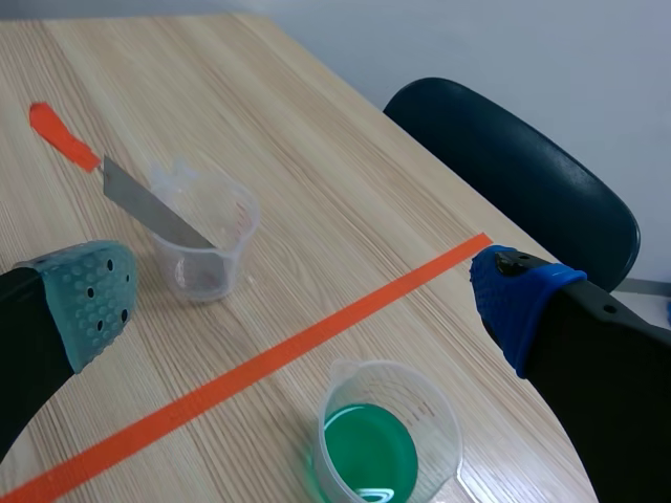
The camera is 13.2 inches above the table.
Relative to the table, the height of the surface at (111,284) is 9.7 inches.
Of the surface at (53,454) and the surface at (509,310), the surface at (53,454) is lower.
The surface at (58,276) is 10.1 inches above the table.
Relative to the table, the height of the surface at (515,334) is 10.3 inches.
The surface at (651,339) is 11.5 inches above the table.
